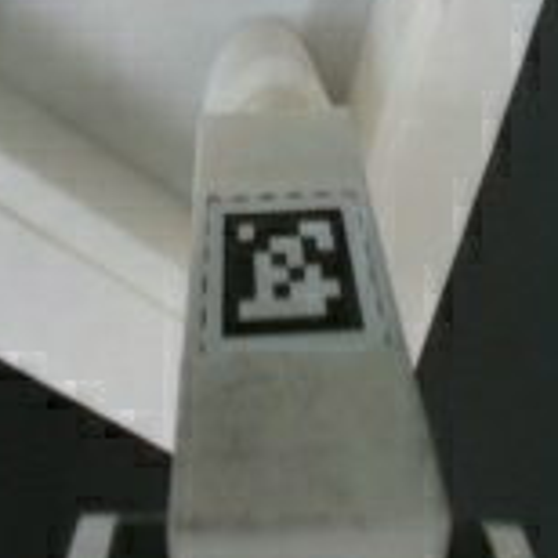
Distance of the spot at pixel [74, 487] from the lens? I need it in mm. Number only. 174
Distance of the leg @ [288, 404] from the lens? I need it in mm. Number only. 69
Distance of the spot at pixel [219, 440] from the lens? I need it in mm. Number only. 66
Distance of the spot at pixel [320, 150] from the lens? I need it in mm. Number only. 105
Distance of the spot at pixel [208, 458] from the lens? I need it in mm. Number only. 65
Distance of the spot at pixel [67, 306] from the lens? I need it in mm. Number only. 130
